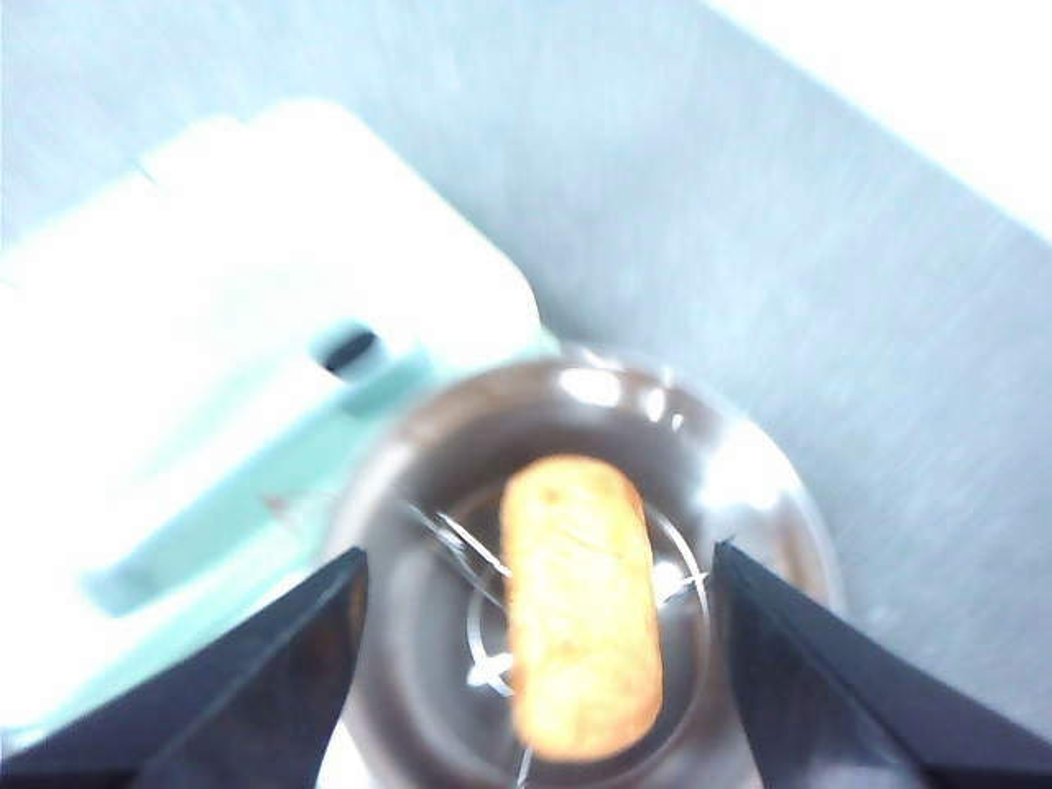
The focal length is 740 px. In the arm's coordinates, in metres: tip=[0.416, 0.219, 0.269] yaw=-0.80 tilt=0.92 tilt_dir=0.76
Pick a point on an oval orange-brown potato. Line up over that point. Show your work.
Oval orange-brown potato: pixel (576, 607)
Spot straight below the gripper: (529, 689)
Offset right in the picture ≈ 0.013 m
Offset up in the picture ≈ 0.022 m
Picture right, in the arm's axes = (cos(yaw), sin(yaw)) = (cos(-0.80), sin(-0.80)) = (0.697, -0.717)
Picture up, in the arm's axes = (-sin(yaw), cos(yaw)) = (0.717, 0.697)
Move = offset right × picture right + offset up × picture up = 0.013 × (0.697, -0.717) + 0.022 × (0.717, 0.697) = (0.025, 0.006) m
New position = tip + move = (0.416, 0.219) + (0.025, 0.006) = (0.441, 0.225) m
Distance to move = √(0.025² + 0.006²) = 0.026 m
Lined up already (within 0.02 m)? 0.026 ≥ 0.02, so no
